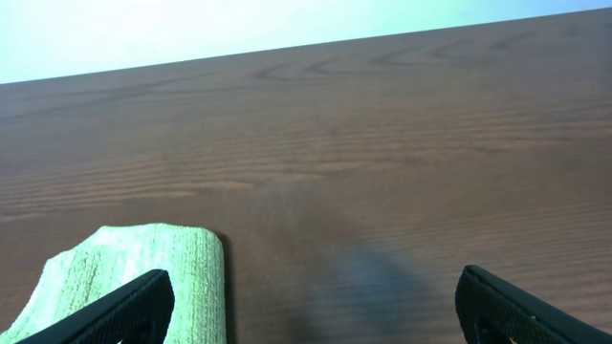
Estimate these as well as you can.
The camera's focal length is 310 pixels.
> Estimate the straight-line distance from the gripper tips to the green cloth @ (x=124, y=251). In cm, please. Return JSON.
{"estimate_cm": 19.7}
